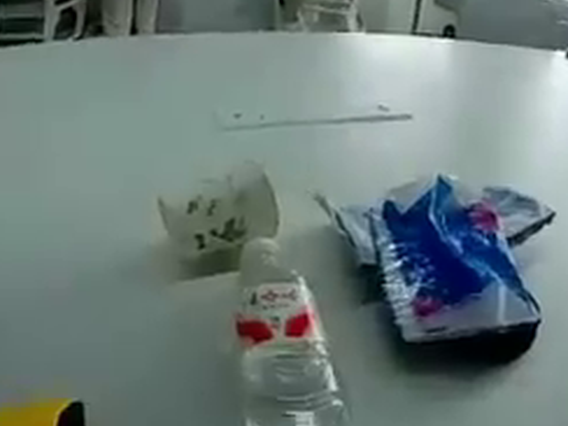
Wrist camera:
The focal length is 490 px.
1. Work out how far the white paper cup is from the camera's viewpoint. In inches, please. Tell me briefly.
Somewhere near 14.4in.
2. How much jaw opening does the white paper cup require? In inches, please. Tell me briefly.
Approximately 2.1in.
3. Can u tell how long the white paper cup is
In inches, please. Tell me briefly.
3.4in, roughly.
